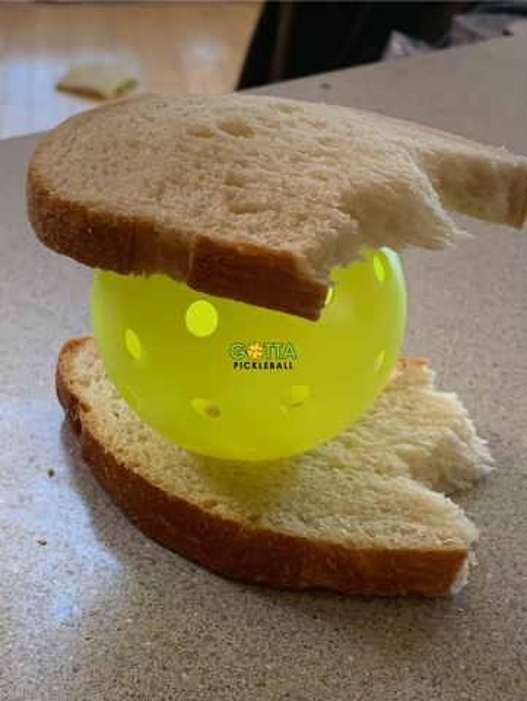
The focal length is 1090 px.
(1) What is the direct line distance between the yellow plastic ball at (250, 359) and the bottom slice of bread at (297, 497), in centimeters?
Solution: My estimate is 4.4 cm.
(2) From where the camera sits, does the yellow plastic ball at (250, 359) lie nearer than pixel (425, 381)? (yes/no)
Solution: Yes
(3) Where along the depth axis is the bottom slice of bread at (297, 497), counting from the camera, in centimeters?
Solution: Its depth is about 27.0 cm.
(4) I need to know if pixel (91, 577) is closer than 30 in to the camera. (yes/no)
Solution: Yes
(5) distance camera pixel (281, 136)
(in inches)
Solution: I'd estimate 10.3 in.
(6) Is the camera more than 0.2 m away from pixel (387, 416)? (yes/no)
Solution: Yes
